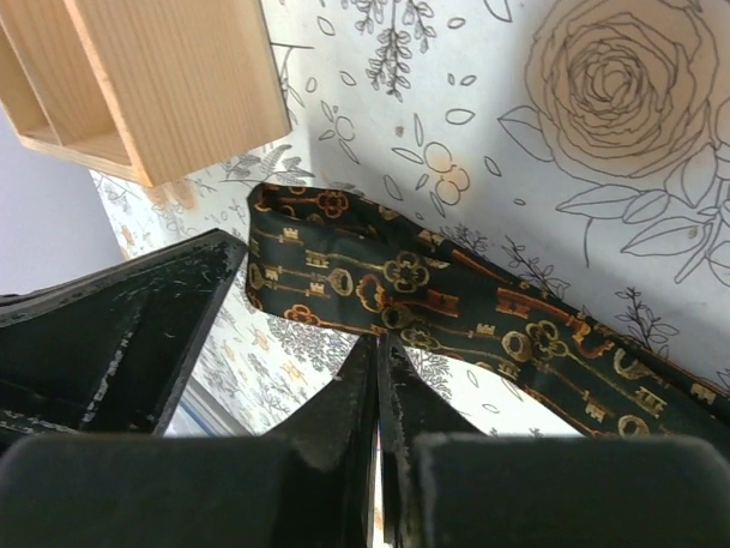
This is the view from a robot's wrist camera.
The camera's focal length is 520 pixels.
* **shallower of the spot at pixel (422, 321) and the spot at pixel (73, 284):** The spot at pixel (422, 321)
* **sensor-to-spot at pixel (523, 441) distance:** 3.3 centimetres
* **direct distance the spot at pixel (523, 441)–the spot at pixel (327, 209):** 13.0 centimetres
